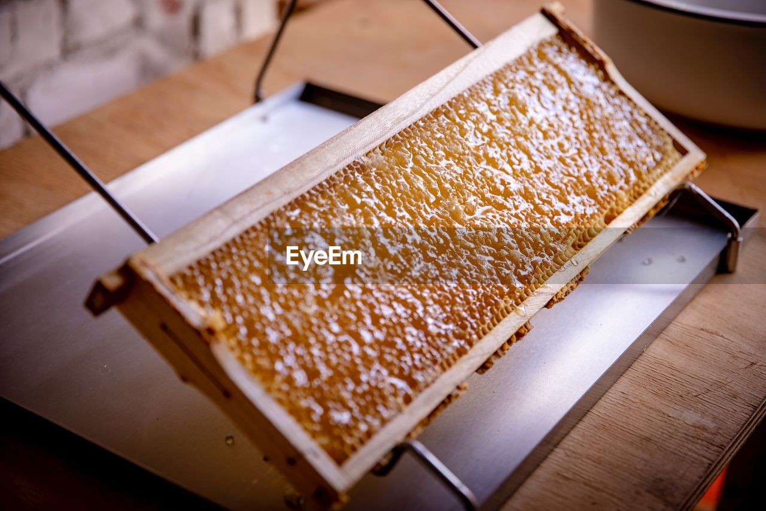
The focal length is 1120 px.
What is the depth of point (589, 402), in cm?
82.2
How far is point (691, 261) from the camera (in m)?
0.94
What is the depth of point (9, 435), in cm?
81.4
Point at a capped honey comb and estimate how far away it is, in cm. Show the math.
Position in the image: (435, 178)
Edge pixels: (251, 374), (626, 97)
Apparent span = √((626 - 251)² + (374 - 97)²) = 466 px
Physical span ≈ 32.0 cm
Depth = focal length × physical span / apparent span = 1120 × 32.0 / 466 = 76.9 cm
